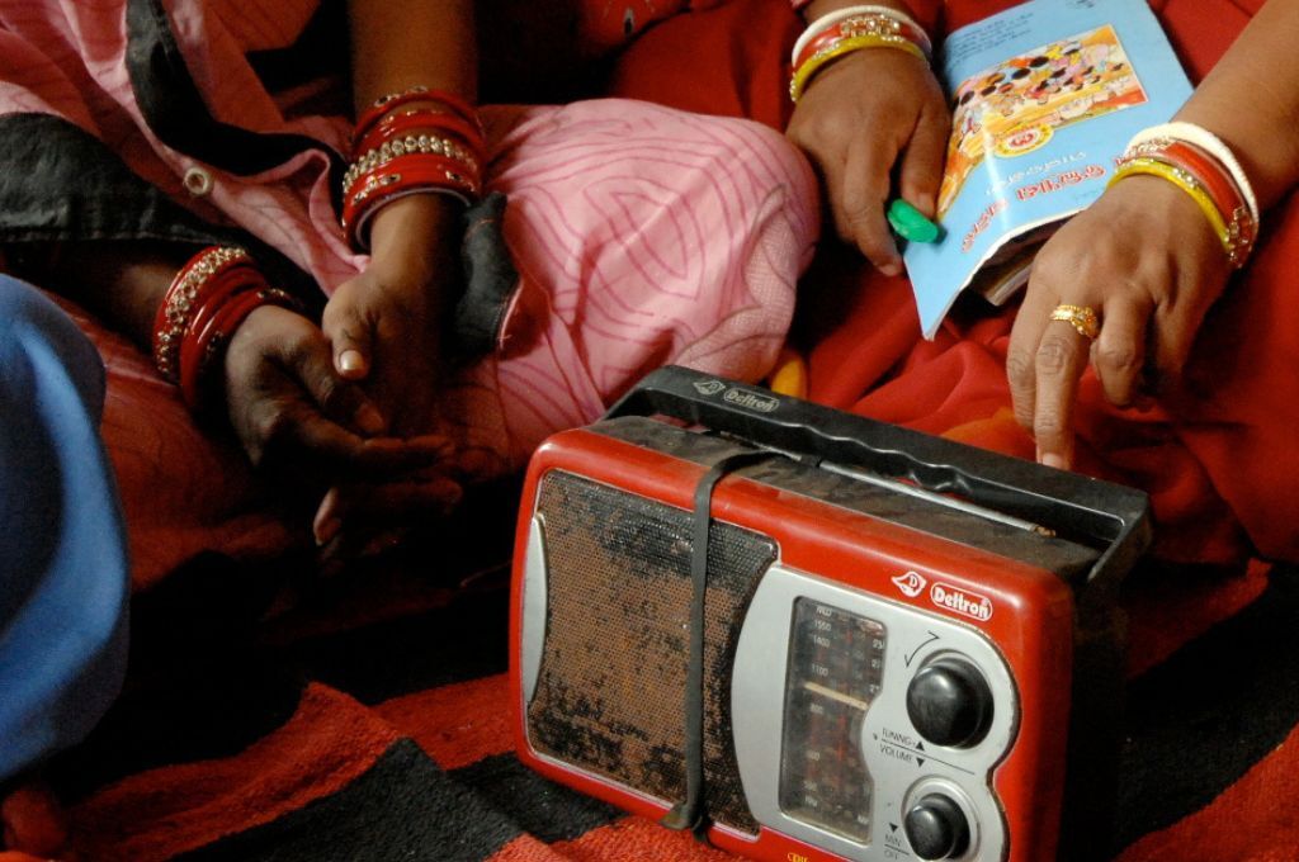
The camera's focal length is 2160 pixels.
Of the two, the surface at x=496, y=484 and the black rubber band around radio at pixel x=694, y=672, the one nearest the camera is the black rubber band around radio at pixel x=694, y=672.
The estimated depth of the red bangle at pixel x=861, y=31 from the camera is 112.6 centimeters.
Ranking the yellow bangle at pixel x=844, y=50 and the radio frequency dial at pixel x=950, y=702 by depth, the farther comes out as the yellow bangle.
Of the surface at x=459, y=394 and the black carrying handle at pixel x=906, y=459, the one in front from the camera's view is the black carrying handle at pixel x=906, y=459.
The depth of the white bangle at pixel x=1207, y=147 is 93.9 centimeters.
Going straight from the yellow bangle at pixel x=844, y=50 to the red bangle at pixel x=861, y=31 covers 1.4 centimeters.
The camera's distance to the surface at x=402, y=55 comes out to 110.8 centimeters.
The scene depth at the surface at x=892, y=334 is 107.8 centimeters.
